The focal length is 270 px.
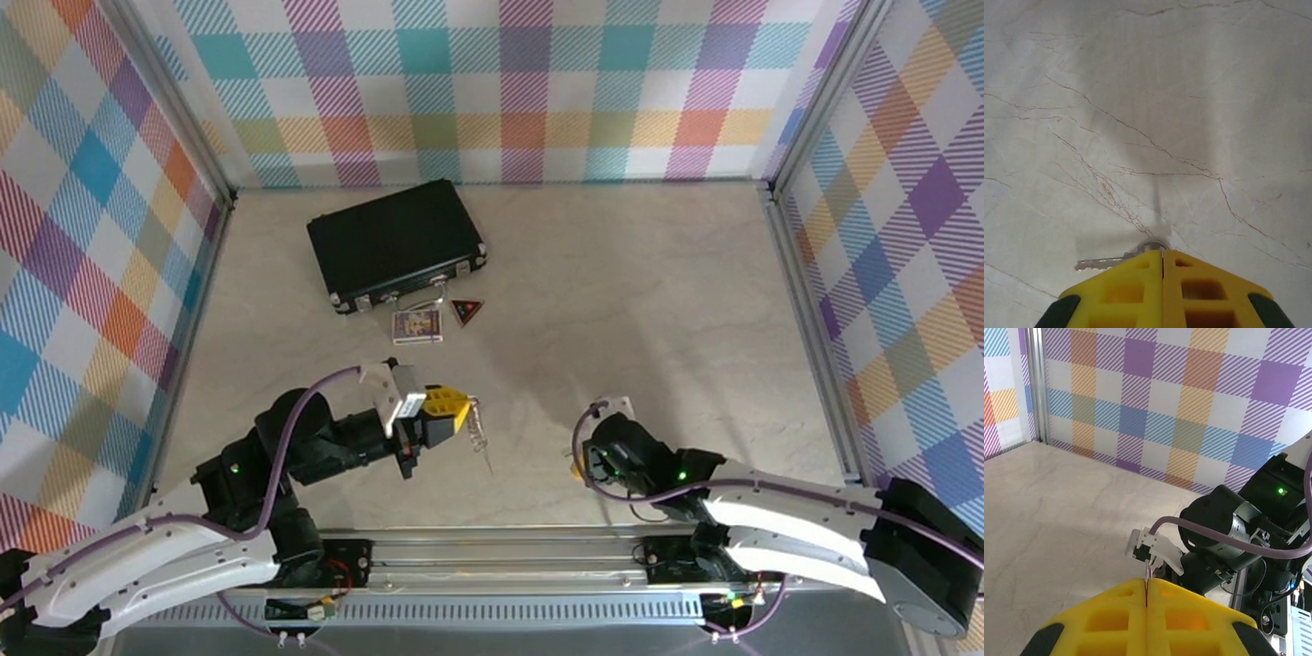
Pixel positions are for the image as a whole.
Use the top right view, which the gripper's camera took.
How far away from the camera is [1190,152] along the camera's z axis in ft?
0.375

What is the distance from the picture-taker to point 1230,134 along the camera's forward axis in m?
0.111

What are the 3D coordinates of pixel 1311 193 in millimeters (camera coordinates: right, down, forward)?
(62, 11, 98)

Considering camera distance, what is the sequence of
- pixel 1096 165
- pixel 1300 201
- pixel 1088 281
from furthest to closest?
1. pixel 1096 165
2. pixel 1300 201
3. pixel 1088 281

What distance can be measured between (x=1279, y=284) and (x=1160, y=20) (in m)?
0.128

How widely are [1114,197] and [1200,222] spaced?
3.9 cm

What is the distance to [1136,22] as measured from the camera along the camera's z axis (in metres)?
0.136

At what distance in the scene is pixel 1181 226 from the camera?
10.9 cm

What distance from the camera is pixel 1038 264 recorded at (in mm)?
122

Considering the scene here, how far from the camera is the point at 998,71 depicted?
154mm

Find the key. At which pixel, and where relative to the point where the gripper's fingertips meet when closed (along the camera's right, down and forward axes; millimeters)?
(1103, 261), offset (-24, 6, 21)

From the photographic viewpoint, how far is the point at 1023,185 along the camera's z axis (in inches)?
5.24

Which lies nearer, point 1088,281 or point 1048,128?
point 1088,281

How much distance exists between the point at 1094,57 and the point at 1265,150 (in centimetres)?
9.5

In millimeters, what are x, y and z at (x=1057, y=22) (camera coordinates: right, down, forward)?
(-50, -79, 150)

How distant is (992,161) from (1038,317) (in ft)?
0.260

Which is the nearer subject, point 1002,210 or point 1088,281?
point 1088,281

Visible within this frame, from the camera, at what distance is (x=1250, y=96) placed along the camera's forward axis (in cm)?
11.3
